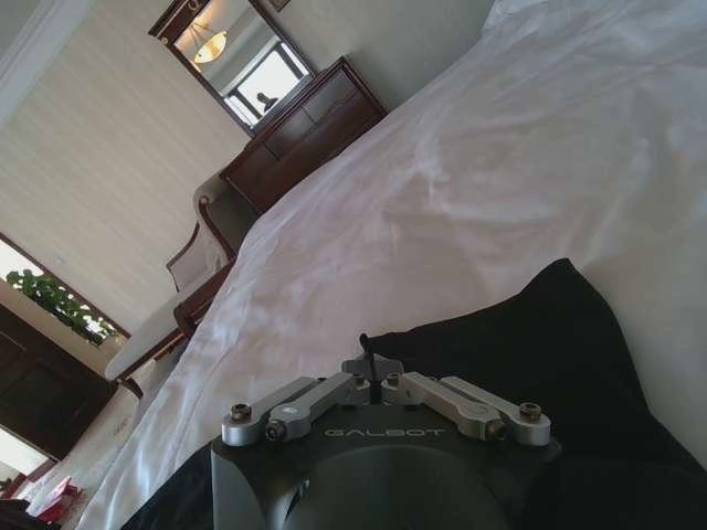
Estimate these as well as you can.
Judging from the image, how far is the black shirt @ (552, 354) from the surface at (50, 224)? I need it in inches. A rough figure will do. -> ~177 in.
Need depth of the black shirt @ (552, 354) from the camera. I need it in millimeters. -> ~263 mm.
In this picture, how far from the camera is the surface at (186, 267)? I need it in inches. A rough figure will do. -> ~149 in.
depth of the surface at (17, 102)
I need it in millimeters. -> ~3299 mm.
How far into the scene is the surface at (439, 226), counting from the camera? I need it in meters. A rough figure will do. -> ~0.50 m.
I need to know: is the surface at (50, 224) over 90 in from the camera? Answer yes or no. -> Yes.
